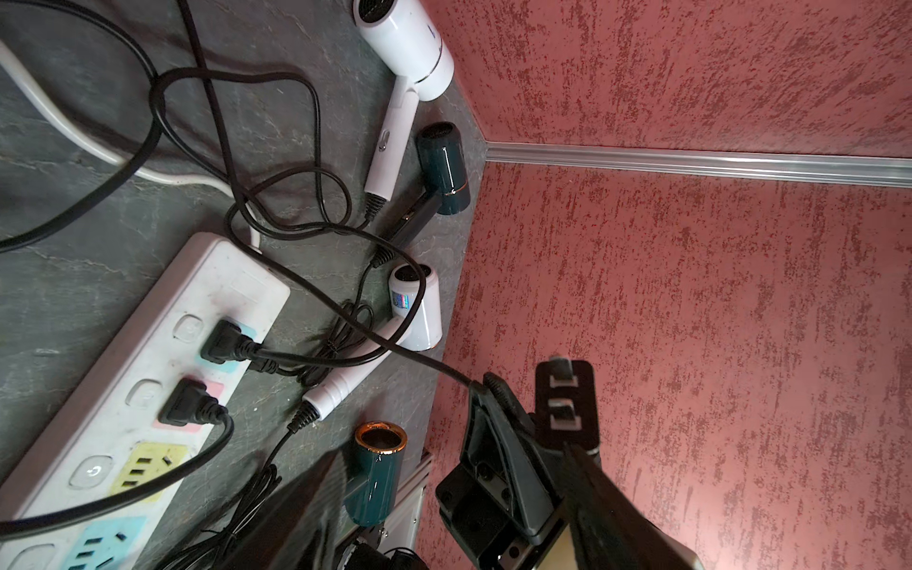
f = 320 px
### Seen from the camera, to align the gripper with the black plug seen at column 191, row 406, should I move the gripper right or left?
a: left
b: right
a: left

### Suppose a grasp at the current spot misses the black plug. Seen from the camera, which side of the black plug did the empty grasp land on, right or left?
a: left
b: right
b: right

